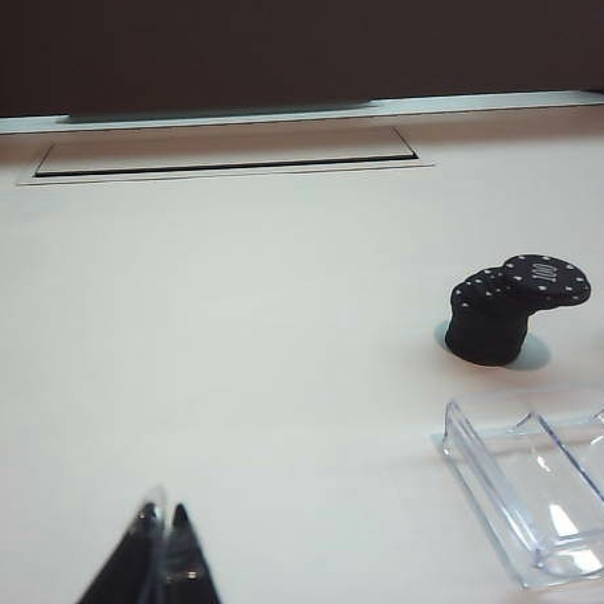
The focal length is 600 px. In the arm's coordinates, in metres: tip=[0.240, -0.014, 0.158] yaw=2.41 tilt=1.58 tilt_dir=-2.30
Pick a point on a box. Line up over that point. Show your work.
Box: pixel (547, 492)
Spot straight below the gripper: below the image
Gap right in the image ≈ 0.137 m
Gap up in the image ≈ 0.122 m
Image right, in the arm's axes = (cos(yaw), sin(yaw)) = (cos(2.41), sin(2.41)) = (-0.744, 0.668)
Image up, in the arm's axes = (-sin(yaw), cos(yaw)) = (-0.668, -0.744)
Move = gap right × image right + gap up × image up = 0.137 × (-0.744, 0.668) + 0.122 × (-0.668, -0.744) = (-0.183, 0.001) m
Goal = tip + move = (0.240, -0.014) + (-0.183, 0.001) = (0.057, -0.013) m
Length of the move = √((-0.183)² + 0.001²) = 0.183 m
Lined up before moving (within 0.02 m)? 0.183 ≥ 0.02, so no
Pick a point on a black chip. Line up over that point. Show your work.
Black chip: pixel (547, 280)
Spot straight below the gripper: below the image
Gap right in the image ≈ 0.164 m
Gap up in the image ≈ 0.201 m
Image right, in the arm's axes = (cos(yaw), sin(yaw)) = (cos(2.41), sin(2.41)) = (-0.744, 0.668)
Image up, in the arm's axes = (-sin(yaw), cos(yaw)) = (-0.668, -0.744)
Move = gap right × image right + gap up × image up = 0.164 × (-0.744, 0.668) + 0.201 × (-0.668, -0.744) = (-0.256, -0.040) m
Goal = tip + move = (0.240, -0.014) + (-0.256, -0.040) = (-0.016, -0.054) m
Length of the move = √((-0.256)² + (-0.040)²) = 0.259 m
Lined up before moving (within 0.02 m)? 0.259 ≥ 0.02, so no
